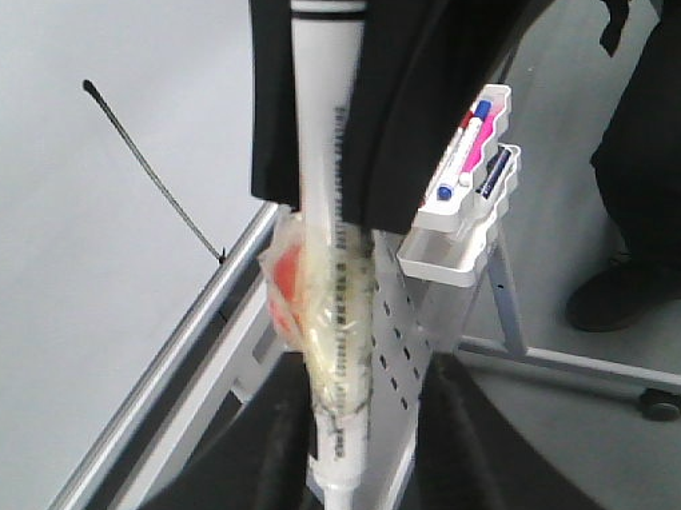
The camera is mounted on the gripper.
dist the tape-wrapped pen @ (327, 94) to point (325, 196): 1.4 cm.
the tape-wrapped pen @ (327, 94) distance from lens: 7.9 cm.
which nearer point (540, 175) vs point (399, 78): Point (399, 78).
Euclidean distance point (540, 175) to point (610, 471): 74.3 cm.
closest to lens, point (19, 91) or point (666, 188): Point (19, 91).
